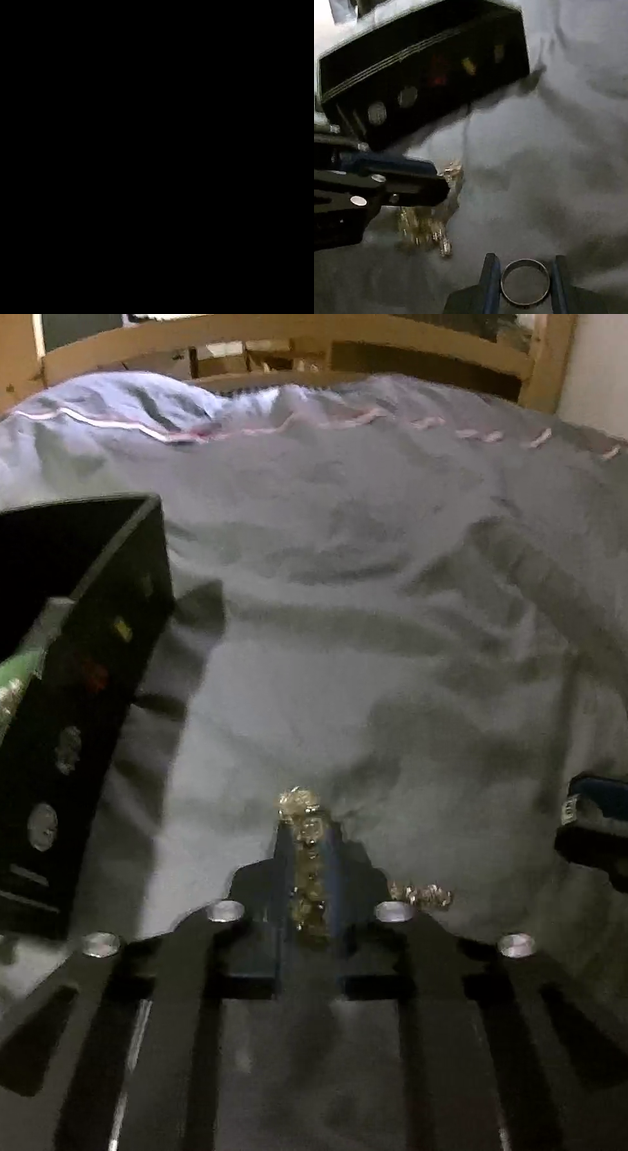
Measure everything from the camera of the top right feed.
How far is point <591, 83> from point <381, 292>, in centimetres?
19.8 cm
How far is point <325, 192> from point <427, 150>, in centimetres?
10.9 cm
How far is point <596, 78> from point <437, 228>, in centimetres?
15.9 cm
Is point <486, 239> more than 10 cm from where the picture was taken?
yes
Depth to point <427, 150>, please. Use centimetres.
22.6 cm
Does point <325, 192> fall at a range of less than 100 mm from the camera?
no
